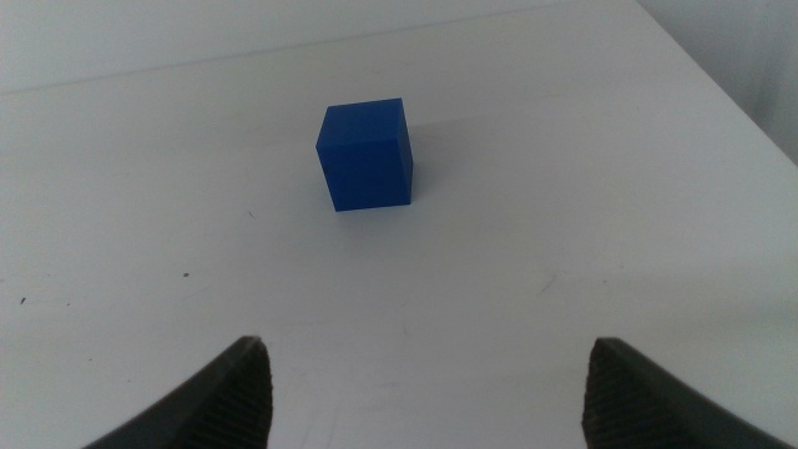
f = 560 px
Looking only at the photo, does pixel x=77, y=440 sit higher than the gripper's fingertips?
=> no
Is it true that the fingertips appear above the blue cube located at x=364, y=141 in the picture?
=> no
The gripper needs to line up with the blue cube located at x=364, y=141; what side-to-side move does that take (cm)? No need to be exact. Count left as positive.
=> 3
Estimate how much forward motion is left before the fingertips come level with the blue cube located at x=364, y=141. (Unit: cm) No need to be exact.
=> 23
